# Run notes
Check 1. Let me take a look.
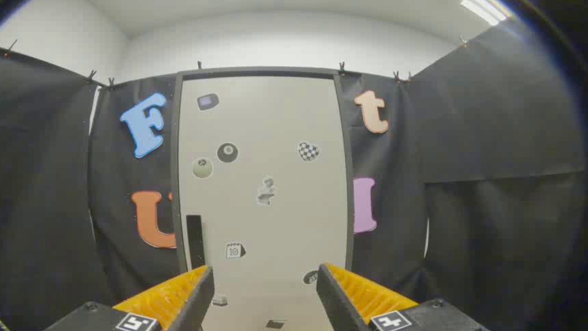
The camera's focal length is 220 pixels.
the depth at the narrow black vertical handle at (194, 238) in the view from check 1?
Close to 0.372 meters.
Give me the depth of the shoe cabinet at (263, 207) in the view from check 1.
Roughly 0.416 meters.
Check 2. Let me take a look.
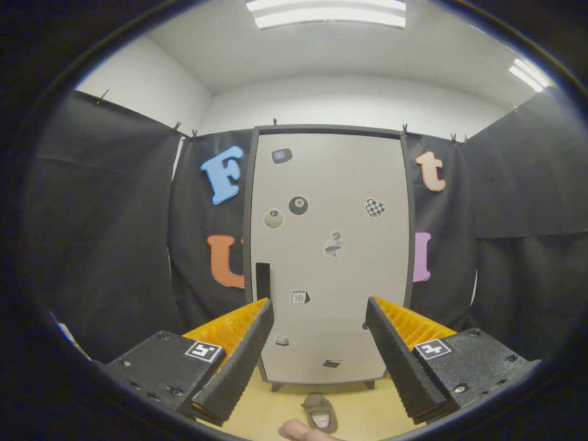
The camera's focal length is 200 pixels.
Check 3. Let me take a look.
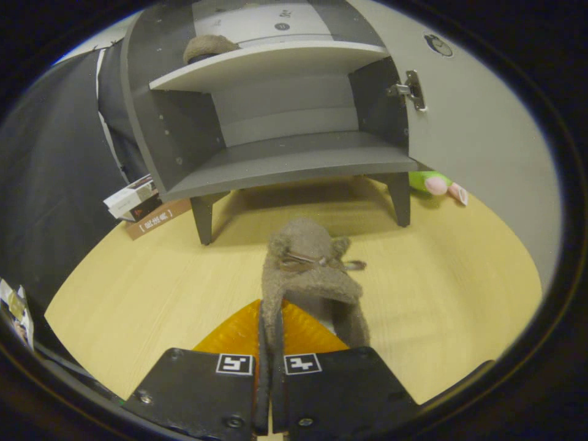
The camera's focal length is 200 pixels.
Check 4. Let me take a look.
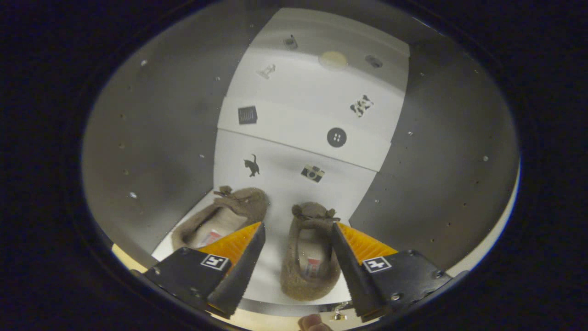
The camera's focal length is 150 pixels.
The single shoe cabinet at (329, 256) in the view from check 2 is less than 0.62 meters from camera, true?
Yes
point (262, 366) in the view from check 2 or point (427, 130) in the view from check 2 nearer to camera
It looks like point (262, 366) in the view from check 2 is nearer.
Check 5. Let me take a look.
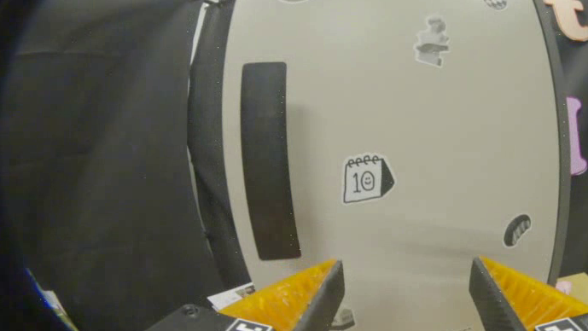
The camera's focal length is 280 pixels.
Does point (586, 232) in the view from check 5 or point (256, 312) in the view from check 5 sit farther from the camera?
I'd go with point (586, 232) in the view from check 5.
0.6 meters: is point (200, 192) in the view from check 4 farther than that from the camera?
No
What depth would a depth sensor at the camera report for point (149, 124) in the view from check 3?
Estimated at 0.168 meters.
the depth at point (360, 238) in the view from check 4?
0.109 meters or so.
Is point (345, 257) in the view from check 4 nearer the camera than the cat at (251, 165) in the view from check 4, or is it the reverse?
Pretty sure it's point (345, 257) in the view from check 4.
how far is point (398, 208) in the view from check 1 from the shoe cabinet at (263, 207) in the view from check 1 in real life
About 0.951 meters, straight-line.
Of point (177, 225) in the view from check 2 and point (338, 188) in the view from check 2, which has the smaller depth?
Point (338, 188) in the view from check 2 is closest.
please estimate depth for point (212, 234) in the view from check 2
Looks like 0.968 meters.
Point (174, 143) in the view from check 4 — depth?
I'd estimate 0.145 meters.
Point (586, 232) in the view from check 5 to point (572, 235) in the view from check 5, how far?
Best guess: 0.062 meters.
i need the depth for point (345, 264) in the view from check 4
Roughly 0.084 meters from the viewpoint.
